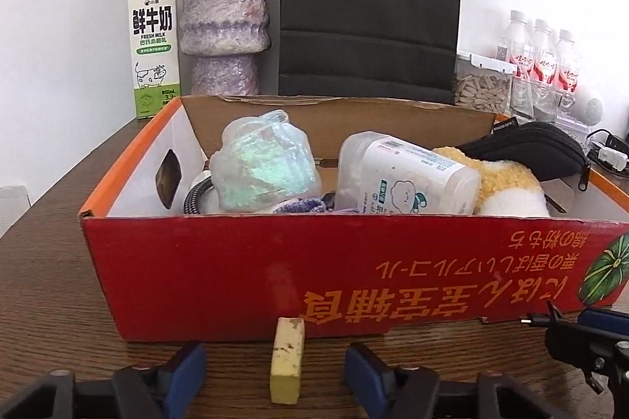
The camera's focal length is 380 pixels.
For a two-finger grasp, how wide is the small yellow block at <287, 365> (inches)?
around 0.5 inches
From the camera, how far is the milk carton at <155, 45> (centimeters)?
around 47.5 centimeters
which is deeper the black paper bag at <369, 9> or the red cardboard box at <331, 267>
the black paper bag
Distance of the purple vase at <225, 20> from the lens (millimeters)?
around 429 millimeters
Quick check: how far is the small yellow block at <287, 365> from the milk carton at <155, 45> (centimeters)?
around 52.0 centimeters
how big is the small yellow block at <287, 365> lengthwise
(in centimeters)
around 3.7 centimeters
